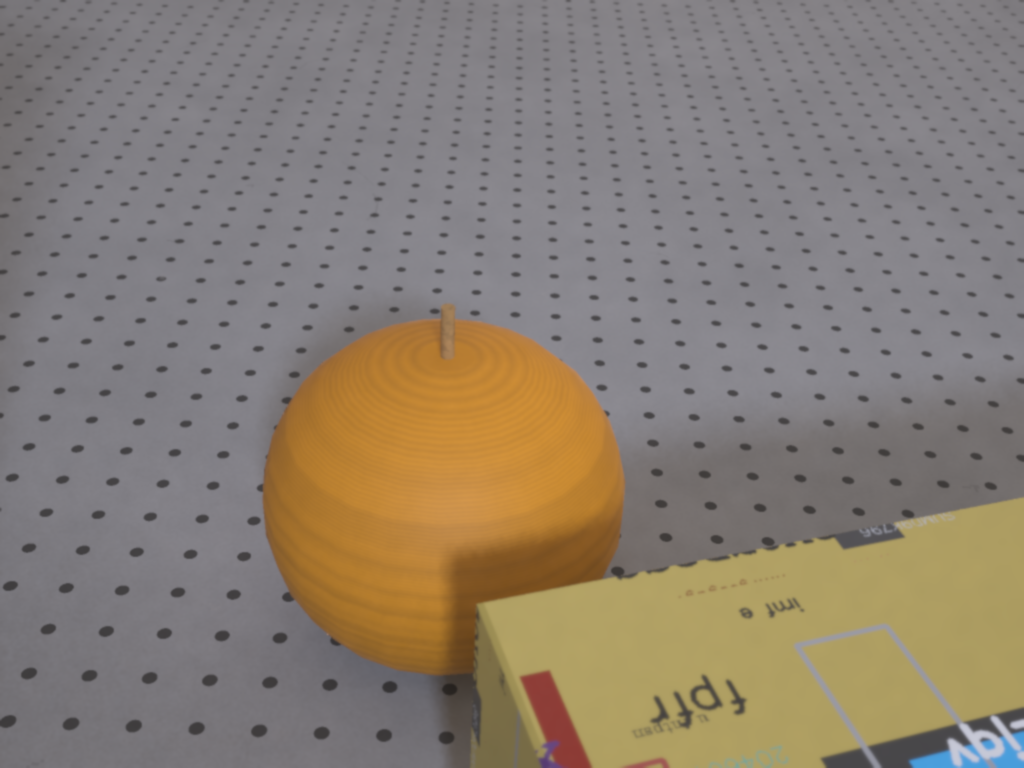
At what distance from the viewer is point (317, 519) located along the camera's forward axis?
208 millimetres

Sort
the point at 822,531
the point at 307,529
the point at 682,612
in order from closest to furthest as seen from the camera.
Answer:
the point at 682,612 → the point at 307,529 → the point at 822,531

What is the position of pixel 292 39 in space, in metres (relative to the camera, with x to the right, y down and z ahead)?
(-0.095, -0.150, 0.530)

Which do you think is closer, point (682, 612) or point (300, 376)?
point (682, 612)

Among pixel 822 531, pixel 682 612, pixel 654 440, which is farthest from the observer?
pixel 654 440

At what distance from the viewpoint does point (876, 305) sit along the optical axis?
365mm

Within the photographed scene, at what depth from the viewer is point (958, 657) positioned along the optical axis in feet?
0.532

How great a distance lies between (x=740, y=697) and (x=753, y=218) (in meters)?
0.276

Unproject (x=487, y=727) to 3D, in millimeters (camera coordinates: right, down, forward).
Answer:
(-3, 48, 172)

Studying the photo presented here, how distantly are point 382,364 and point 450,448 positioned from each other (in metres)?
0.023

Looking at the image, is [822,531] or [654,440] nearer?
[822,531]

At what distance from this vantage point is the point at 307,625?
0.249 m

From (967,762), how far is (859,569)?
0.111 ft

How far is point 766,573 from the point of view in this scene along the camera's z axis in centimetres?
17.4

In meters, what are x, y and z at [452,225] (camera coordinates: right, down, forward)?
(-0.019, -0.051, 0.395)

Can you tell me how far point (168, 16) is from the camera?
547 mm

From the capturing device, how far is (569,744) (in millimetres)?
148

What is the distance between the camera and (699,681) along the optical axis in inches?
6.18

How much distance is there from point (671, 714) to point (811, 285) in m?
0.243

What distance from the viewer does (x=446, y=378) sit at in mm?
213

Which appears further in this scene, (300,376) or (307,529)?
(300,376)

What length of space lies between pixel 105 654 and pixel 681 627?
13.0 centimetres

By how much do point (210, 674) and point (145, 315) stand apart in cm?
13.7
